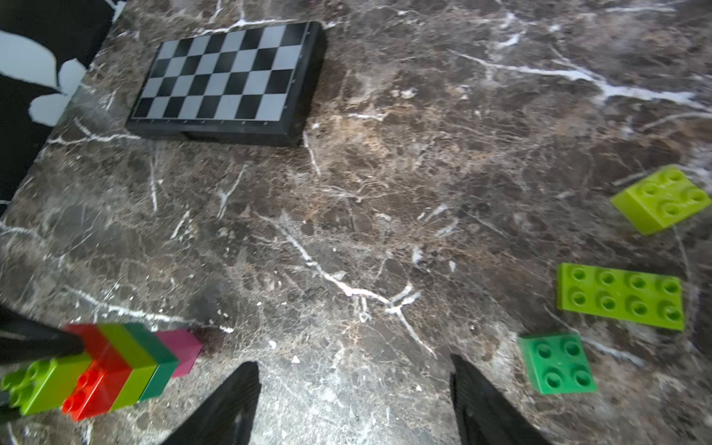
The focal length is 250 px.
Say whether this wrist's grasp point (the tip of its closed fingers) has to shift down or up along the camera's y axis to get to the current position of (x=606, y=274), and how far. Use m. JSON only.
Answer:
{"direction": "up", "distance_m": 0.021}

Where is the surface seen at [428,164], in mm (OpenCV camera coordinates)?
(74, -59, 244)

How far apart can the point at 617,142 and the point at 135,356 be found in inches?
16.65

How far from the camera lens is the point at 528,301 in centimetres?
19.4

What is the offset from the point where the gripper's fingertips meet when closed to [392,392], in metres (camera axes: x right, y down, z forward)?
(0.032, 0.074, 0.109)

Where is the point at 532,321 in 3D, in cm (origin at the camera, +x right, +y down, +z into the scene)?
(13.7, 6.6, 19.0)

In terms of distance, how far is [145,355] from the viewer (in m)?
0.207

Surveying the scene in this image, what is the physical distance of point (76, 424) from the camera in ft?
0.943

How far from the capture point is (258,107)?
0.947 ft

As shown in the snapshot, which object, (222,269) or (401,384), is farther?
(222,269)

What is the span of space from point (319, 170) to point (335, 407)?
0.214 metres

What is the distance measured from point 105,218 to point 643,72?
63.7cm

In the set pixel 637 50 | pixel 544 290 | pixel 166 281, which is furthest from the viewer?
pixel 166 281

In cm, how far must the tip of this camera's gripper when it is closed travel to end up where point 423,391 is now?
13.6

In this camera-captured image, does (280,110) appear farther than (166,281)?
No

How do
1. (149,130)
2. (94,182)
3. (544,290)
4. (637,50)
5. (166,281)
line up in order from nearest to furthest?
(544,290) → (637,50) → (166,281) → (149,130) → (94,182)

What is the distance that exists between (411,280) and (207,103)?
12.57 inches

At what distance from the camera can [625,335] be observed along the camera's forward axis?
174 millimetres

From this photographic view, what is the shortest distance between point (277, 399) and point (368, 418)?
8.5cm

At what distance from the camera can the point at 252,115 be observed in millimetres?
288

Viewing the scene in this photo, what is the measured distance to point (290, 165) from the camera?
29.2 centimetres

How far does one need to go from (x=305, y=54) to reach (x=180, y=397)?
1.225 feet

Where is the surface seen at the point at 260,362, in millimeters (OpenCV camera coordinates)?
(-90, 121, 243)

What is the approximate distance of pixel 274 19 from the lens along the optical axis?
36.7 cm

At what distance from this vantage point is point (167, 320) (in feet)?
0.941

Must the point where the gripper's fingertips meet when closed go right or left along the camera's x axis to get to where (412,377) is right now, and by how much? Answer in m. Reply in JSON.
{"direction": "right", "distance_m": 0.048}

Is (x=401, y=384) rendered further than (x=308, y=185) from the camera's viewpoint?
No
